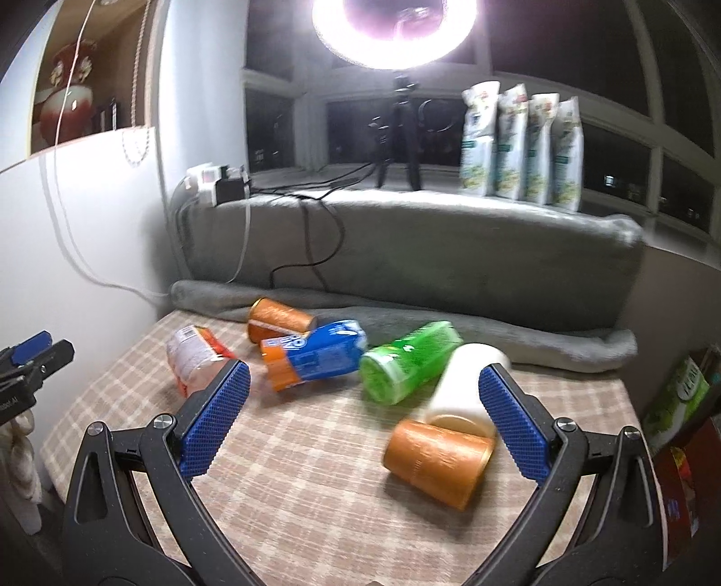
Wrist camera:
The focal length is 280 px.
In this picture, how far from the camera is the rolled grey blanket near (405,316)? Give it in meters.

Roughly 0.369 meters from the viewpoint.

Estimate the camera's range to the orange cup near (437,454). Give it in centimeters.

The orange cup near (437,454) sits about 17.9 centimeters away.

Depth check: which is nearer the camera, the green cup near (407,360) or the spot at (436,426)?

Closer: the spot at (436,426)

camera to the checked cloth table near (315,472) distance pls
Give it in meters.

0.220 meters.

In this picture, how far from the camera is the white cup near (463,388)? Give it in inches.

The white cup near (463,388) sits about 9.0 inches away.

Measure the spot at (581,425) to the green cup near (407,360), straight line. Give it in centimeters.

Just about 23.6 centimeters.

